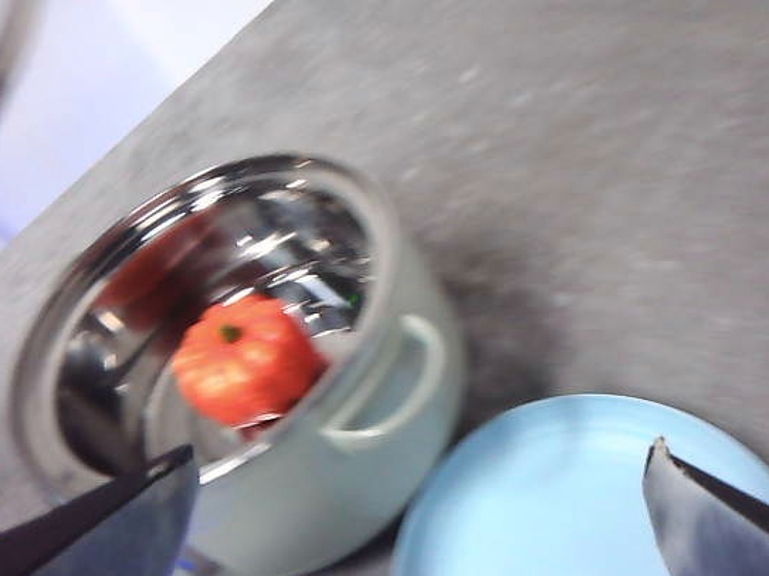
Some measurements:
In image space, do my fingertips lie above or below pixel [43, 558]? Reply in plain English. The fingertips appear above pixel [43, 558] in the shot.
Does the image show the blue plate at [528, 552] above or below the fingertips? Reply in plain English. In the image, the blue plate at [528, 552] is below the fingertips.
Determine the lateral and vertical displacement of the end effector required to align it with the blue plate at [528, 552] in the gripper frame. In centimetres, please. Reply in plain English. Just 5.6 centimeters right and 15.9 centimeters down.
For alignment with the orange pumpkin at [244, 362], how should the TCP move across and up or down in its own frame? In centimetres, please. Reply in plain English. Go 9.9 centimeters left and 6.9 centimeters down.
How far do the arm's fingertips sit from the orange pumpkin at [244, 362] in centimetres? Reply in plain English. 24.4 centimeters from the fingertips.
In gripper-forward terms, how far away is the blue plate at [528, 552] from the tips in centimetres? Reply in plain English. 16.4 centimeters along the approach axis.
